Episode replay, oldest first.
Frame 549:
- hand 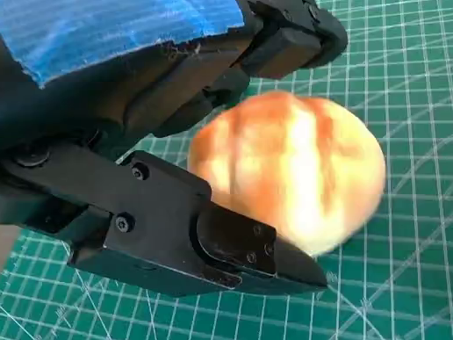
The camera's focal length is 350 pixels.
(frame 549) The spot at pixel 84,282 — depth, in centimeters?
17.2 centimetres

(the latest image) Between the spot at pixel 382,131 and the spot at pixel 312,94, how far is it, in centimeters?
4.2 centimetres

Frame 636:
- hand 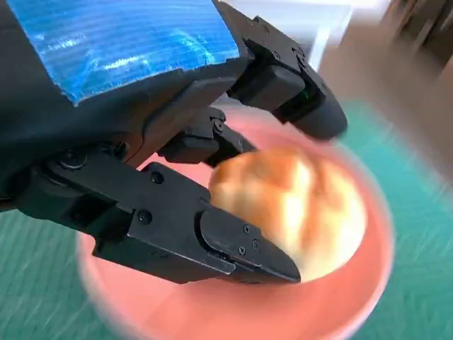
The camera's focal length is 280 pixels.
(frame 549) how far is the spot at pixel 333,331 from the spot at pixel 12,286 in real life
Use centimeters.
16.5 centimetres

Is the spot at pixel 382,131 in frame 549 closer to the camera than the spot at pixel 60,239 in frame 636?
Yes

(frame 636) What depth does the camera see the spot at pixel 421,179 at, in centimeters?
35.4 centimetres

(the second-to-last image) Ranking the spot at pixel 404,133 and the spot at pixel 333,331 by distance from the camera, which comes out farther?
The spot at pixel 404,133

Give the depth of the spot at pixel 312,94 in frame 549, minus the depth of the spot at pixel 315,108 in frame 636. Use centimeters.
5.0 centimetres

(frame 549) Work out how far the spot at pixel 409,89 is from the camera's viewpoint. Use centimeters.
16.8 centimetres

